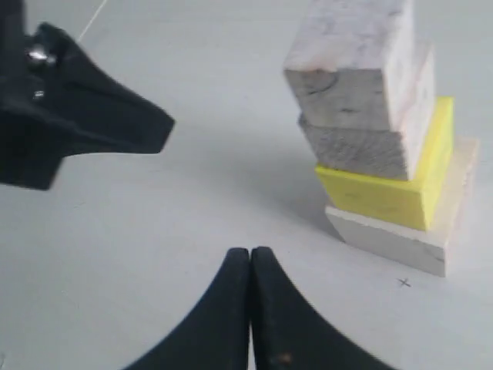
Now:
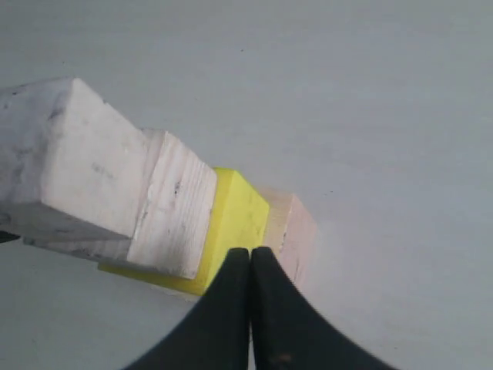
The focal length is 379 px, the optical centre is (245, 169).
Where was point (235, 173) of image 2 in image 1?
[450, 101]
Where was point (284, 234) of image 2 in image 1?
[469, 173]
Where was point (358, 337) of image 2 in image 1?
out of view
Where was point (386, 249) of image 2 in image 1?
out of view
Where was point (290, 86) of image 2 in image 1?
[444, 66]
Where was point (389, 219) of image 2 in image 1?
out of view
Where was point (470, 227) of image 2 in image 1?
out of view
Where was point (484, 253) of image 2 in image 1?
out of view
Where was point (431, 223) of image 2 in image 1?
out of view
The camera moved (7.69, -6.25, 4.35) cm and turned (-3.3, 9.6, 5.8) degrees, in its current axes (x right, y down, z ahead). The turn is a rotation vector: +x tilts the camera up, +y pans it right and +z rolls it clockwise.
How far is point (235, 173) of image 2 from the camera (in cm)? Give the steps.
Same point in image 1: (450, 101)
Lens distortion: small
Corrected for the turn = (450, 101) rotated by (3.3, -9.6, -5.8) degrees = (368, 68)
Parallax in x = 368 - 235 = 133 px
Pixels from centre = 368 - 245 = 123 px
Depth = (focal length * move right - pixels from centre * move ahead) / parallax = (379 * 7.69 - 123 * 4.35) / 133 = (2914.51 - 535.05) / 133 = 2379.46 / 133 = 17.9 cm
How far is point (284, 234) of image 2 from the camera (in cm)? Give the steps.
Same point in image 1: (469, 173)
Lens distortion: small
Corrected for the turn = (469, 173) rotated by (3.3, -9.6, -5.8) degrees = (389, 134)
Parallax in x = 389 - 284 = 105 px
Pixels from centre = 389 - 245 = 144 px
Depth = (focal length * move right - pixels from centre * move ahead) / parallax = (379 * 7.69 - 144 * 4.35) / 105 = (2914.51 - 626.4) / 105 = 2288.11 / 105 = 21.8 cm
